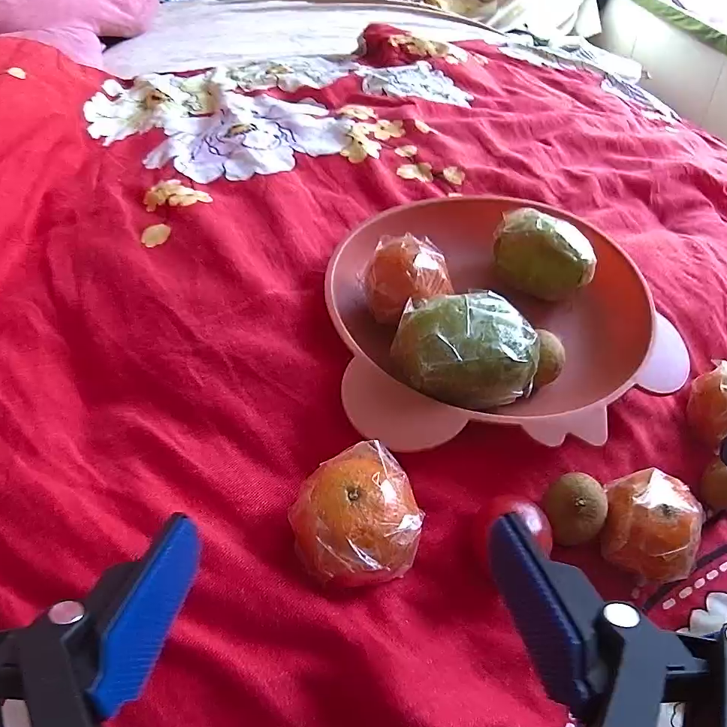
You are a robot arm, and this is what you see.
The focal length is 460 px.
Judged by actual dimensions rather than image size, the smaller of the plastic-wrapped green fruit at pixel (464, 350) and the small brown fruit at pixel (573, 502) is the small brown fruit.
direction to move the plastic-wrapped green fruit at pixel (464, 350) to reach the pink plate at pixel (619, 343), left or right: right
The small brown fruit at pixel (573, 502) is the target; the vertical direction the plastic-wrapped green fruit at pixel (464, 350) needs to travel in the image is down.
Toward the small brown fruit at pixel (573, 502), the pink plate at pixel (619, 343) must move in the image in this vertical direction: down.
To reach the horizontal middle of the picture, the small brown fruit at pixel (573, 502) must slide left.
